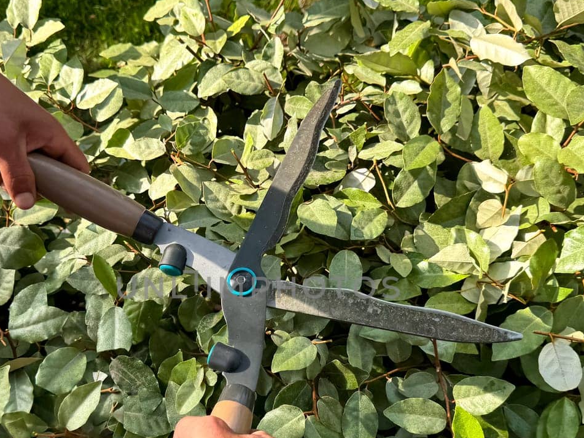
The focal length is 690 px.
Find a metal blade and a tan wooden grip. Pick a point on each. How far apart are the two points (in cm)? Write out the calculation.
Metal blade: pixel (383, 313), depth: about 56.6 cm
Tan wooden grip: pixel (42, 166), depth: about 62.5 cm
Gap across the image: about 32.7 cm
Depth gap = 62.5 - 56.6 = 5.9 cm
Straight-line distance = sqrt(gap across the image^2 + depth gap^2) = sqrt(32.7^2 + 5.9^2) = 33.2 cm
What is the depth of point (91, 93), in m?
0.854
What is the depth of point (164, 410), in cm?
72.0
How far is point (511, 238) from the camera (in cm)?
66.5
